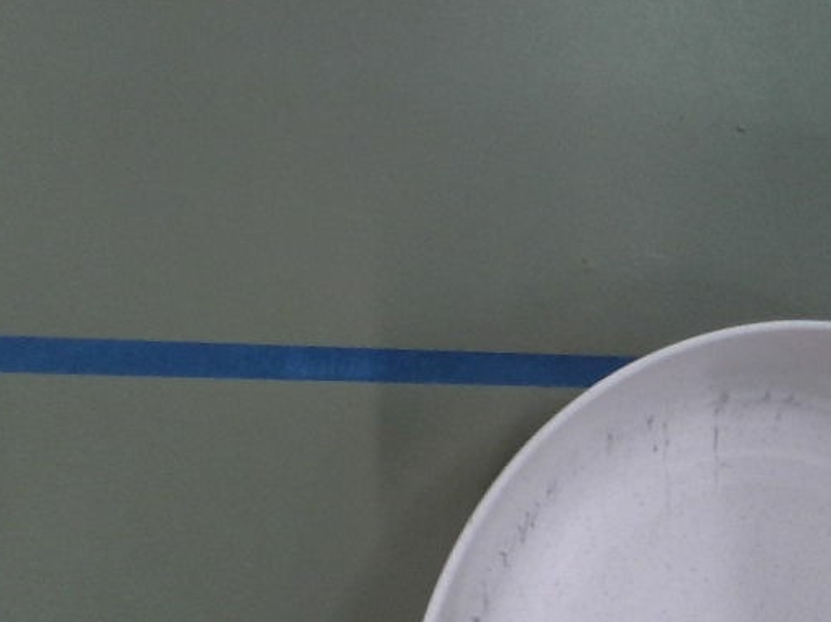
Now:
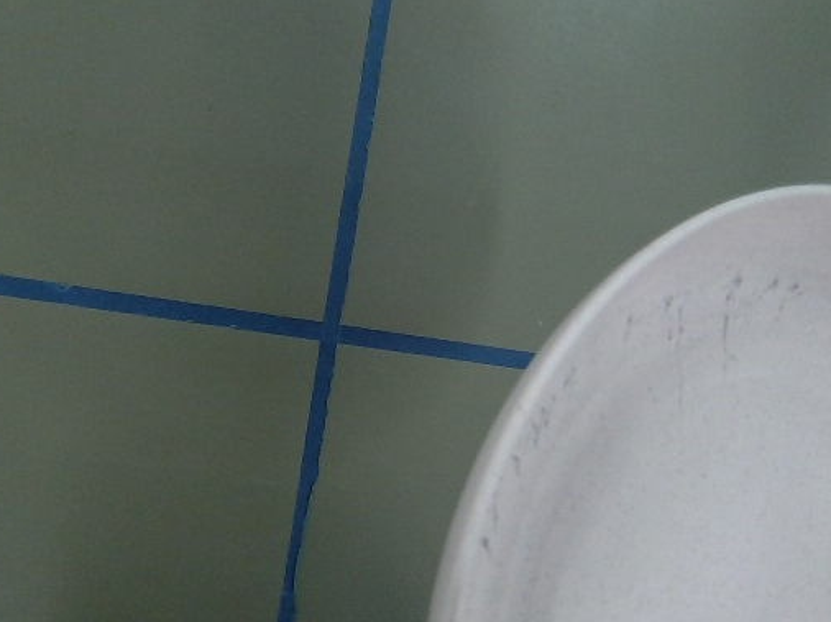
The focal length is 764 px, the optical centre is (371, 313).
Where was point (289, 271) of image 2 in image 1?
out of view
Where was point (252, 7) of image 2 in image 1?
out of view
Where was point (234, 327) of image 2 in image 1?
out of view
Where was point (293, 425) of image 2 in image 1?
out of view
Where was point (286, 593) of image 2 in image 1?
out of view
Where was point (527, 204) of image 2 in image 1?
out of view
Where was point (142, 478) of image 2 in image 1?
out of view
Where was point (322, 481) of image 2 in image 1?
out of view
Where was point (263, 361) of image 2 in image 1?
out of view
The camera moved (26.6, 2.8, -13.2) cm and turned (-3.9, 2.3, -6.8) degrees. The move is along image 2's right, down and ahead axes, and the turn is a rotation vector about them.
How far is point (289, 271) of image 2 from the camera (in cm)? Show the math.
Same point in image 1: out of view, so can't triangulate
Depth by eye ≈ 39.6 cm
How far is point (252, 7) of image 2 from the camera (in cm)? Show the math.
Same point in image 1: out of view, so can't triangulate
Depth by eye ≈ 39.3 cm
